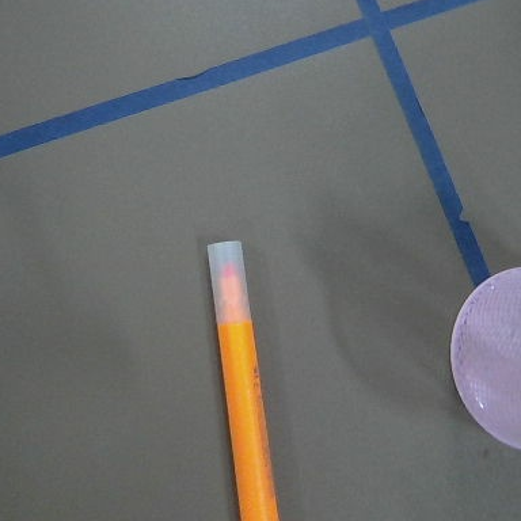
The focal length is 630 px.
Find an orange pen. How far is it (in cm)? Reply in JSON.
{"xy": [258, 501], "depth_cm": 26.1}
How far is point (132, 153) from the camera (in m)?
0.293
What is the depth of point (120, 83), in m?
0.298
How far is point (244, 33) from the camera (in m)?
0.307
